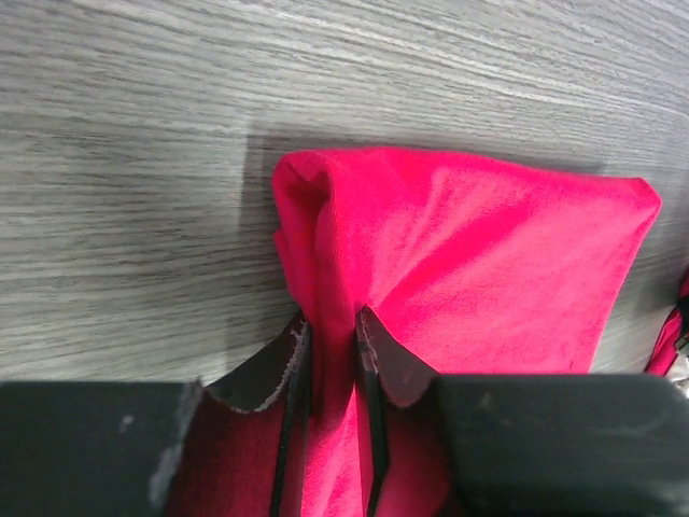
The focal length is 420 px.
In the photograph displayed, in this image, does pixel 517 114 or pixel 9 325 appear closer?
pixel 9 325

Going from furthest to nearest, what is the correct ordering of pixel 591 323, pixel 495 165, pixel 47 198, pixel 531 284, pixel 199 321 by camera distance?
1. pixel 591 323
2. pixel 531 284
3. pixel 495 165
4. pixel 199 321
5. pixel 47 198

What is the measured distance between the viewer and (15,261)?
0.321 feet

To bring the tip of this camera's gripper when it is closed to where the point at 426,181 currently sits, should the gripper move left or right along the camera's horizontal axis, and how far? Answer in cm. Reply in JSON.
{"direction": "right", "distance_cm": 3.1}

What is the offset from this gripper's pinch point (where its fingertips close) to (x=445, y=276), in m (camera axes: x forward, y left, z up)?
(0.020, -0.043, 0.012)

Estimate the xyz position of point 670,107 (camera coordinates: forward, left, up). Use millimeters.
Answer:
(246, -191, 91)

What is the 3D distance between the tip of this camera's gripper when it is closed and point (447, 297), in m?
0.053

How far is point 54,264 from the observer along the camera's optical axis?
10.2 cm

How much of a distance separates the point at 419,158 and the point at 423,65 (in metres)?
0.031

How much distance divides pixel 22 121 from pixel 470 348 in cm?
18.5

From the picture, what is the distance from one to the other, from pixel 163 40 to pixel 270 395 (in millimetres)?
84

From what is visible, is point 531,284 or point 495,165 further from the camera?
point 531,284

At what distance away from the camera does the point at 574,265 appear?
8.91 inches

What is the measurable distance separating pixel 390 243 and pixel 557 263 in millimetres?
120

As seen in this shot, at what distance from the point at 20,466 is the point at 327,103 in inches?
4.56

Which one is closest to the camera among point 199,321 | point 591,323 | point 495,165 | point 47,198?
point 47,198

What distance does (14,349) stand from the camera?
0.105m

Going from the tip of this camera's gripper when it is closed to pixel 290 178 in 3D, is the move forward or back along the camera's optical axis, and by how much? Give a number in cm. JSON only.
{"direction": "back", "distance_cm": 2.6}

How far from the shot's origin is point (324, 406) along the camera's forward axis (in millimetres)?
134

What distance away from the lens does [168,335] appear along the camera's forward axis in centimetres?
12.7

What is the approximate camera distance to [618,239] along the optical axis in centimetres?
23.6

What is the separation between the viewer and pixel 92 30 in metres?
0.090

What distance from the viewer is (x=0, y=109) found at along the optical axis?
0.283ft

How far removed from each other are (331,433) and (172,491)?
12.1 centimetres

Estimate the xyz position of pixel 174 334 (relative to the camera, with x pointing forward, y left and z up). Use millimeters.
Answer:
(127, 52, -22)

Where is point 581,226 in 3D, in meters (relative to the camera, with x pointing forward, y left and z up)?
(0.210, -0.118, 0.017)

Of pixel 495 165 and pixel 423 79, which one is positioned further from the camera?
pixel 495 165
